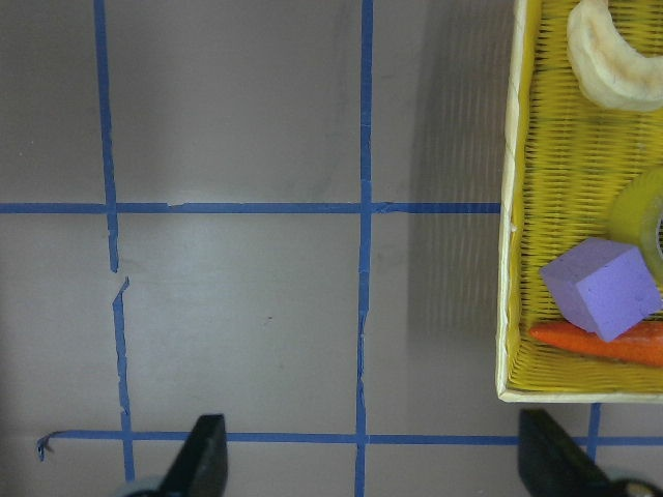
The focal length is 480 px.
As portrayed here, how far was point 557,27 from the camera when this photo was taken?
0.417 meters

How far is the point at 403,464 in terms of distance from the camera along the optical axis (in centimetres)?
49.9

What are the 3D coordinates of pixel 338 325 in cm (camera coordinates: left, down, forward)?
(-0.5, 7.5, 47.6)

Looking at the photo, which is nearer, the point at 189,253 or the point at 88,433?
the point at 189,253

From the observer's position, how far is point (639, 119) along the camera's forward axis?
0.431 metres

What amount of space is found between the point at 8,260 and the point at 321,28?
14.79 inches

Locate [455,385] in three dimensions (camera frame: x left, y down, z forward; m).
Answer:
(-0.123, 0.136, 0.483)

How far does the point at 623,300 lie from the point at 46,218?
0.523 m

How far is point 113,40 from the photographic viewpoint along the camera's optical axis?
435 millimetres

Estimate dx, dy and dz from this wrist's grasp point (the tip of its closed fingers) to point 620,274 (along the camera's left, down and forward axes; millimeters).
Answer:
(-219, -38, 225)

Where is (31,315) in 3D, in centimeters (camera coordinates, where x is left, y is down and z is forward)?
(30.3, 6.5, 48.2)

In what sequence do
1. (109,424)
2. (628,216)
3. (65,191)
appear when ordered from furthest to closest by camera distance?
(109,424) > (65,191) > (628,216)

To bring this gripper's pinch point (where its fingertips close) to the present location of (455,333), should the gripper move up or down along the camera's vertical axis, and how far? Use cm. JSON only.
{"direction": "down", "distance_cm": 2.5}

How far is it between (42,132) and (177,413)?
0.305 m

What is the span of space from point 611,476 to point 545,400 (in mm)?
183

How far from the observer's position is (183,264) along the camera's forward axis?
1.538 ft

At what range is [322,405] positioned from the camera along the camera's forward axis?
19.30 inches

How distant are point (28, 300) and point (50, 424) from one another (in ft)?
0.439

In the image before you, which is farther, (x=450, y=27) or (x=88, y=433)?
(x=88, y=433)

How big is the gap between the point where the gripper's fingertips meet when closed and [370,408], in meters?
0.346

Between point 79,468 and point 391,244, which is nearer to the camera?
point 391,244

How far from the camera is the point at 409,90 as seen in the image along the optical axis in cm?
43.6

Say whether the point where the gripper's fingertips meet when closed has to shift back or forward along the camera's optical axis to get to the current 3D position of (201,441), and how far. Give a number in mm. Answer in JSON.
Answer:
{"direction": "back", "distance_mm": 33}

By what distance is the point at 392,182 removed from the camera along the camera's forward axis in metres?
0.451

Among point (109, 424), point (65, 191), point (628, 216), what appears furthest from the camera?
point (109, 424)

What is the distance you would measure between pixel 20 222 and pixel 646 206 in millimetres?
569

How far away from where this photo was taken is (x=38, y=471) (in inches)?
20.15
